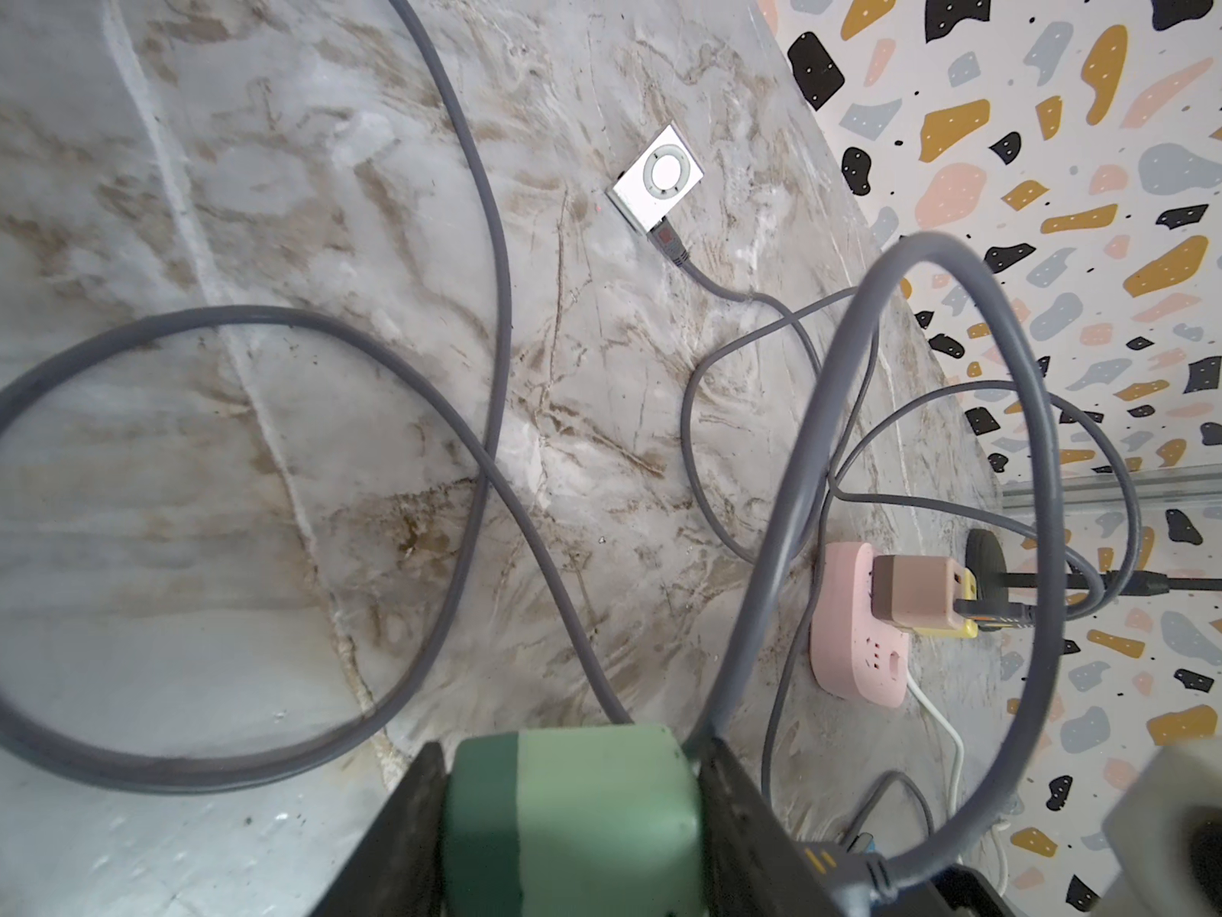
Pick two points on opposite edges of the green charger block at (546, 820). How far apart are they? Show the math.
Physical size ≈ 3.6 cm
Opposite edges: (443, 820), (701, 820)
Size in pixels = 701 − 443 = 258 px
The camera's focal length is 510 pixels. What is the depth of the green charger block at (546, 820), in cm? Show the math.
Distance from the camera = focal length × physical size ÷ size in pixels = 510 × 3.6 ÷ 258 = 7.1 cm
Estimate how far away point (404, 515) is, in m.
0.177
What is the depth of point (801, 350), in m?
0.384
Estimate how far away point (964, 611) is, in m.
0.308
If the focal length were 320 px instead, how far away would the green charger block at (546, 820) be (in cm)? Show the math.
Distance from the camera = focal length × physical size ÷ size in pixels = 320 × 3.6 ÷ 258 = 4.5 cm
